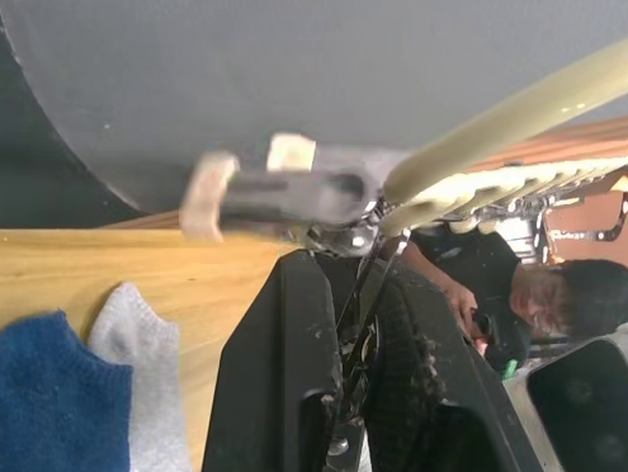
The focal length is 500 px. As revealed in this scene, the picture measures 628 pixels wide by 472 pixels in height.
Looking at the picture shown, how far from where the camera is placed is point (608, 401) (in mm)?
136

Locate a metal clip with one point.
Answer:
[277,196]

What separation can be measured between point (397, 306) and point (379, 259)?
11mm

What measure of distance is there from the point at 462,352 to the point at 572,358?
10.2 cm

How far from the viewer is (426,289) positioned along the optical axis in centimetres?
8.1

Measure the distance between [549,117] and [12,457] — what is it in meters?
0.31

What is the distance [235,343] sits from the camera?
69 millimetres

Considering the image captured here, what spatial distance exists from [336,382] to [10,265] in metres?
0.30

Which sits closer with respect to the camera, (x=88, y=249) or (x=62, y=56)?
(x=88, y=249)

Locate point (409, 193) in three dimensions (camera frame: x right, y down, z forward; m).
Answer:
(0.015, -0.007, 0.078)

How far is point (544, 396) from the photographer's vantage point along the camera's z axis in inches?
6.17

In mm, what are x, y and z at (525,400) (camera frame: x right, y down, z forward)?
(70, 54, 164)

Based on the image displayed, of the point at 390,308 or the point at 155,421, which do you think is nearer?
the point at 390,308

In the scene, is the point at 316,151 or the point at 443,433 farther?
the point at 316,151

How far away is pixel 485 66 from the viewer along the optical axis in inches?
23.96

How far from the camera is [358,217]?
0.08 meters

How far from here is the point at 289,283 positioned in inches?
3.04

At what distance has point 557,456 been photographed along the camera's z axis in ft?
0.49
